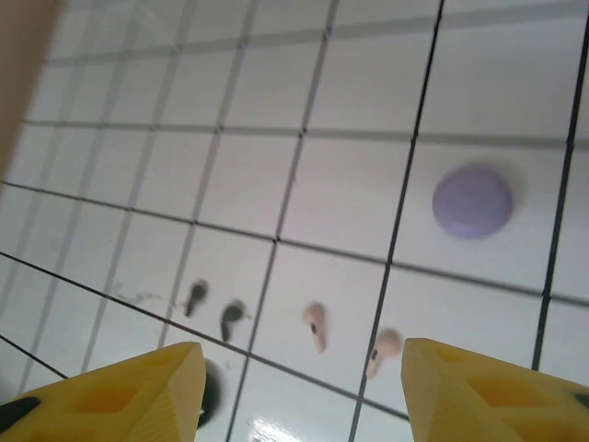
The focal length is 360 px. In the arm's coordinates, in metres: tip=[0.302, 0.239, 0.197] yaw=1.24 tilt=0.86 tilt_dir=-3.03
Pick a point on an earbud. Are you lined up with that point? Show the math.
Earbud: pixel (387, 345)
Going straight down, the gripper lands at: (420, 341)
Gap right in the picture ≈ -0.021 m
Gap up in the picture ≈ -0.003 m
Picture right, in the arm's axes = (cos(yaw), sin(yaw)) = (cos(1.24), sin(1.24)) = (0.325, 0.946)
Picture up, in the arm's axes = (-sin(yaw), cos(yaw)) = (-0.946, 0.325)
Move = gap right × picture right + gap up × picture up = -0.021 × (0.325, 0.946) + (-0.003) × (-0.946, 0.325) = (-0.004, -0.021) m
Goal = tip + move = (0.302, 0.239) + (-0.004, -0.021) = (0.298, 0.218) m
Distance to move = √((-0.004)² + (-0.021)²) = 0.021 m
Lined up (within 0.02 m)? 0.021 ≥ 0.02, so no
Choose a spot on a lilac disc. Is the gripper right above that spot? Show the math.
Lilac disc: pixel (473, 200)
Going straight down, the gripper lands at: (420, 341)
Gap right in the picture ≈ 0.048 m
Gap up in the picture ≈ 0.087 m
Picture right, in the arm's axes = (cos(yaw), sin(yaw)) = (cos(1.24), sin(1.24)) = (0.325, 0.946)
Picture up, in the arm's axes = (-sin(yaw), cos(yaw)) = (-0.946, 0.325)
Move = gap right × picture right + gap up × picture up = 0.048 × (0.325, 0.946) + 0.087 × (-0.946, 0.325) = (-0.067, 0.074) m
Goal = tip + move = (0.302, 0.239) + (-0.067, 0.074) = (0.235, 0.313) m
Distance to move = √((-0.067)² + 0.074²) = 0.100 m
Lined up (within 0.02 m)? 0.100 ≥ 0.02, so no
